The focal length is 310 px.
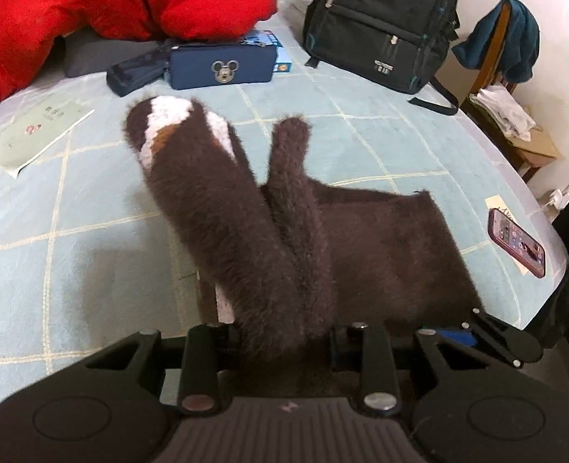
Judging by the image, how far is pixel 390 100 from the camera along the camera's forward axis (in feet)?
1.978

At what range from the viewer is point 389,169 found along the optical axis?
1.518 ft

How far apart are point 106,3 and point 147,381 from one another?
0.628 metres

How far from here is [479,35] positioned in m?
0.885

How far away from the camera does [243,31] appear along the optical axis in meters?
0.491

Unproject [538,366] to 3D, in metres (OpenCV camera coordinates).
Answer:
(0.209, 0.110, 0.174)

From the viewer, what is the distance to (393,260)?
0.326 m

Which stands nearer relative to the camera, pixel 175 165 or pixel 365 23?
pixel 175 165

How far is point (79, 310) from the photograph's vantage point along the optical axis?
0.261m

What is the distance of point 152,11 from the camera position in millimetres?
466

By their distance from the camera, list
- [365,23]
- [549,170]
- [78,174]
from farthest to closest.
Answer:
[549,170] > [365,23] > [78,174]

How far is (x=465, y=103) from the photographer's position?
107.4 centimetres

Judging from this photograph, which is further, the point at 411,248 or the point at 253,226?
the point at 411,248

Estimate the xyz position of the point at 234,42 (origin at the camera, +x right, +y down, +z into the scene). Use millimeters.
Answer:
(-94, -350, 496)

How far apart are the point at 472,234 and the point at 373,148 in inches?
8.37

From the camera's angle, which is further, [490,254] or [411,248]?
[490,254]

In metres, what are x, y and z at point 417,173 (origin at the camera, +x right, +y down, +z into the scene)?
(0.220, -0.098, 0.477)

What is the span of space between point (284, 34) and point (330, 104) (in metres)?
0.347

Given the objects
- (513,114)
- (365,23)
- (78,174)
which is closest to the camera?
(78,174)

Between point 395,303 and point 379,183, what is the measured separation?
0.202m

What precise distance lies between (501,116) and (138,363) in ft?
4.358

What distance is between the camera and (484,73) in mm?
974

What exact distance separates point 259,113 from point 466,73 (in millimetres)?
1297
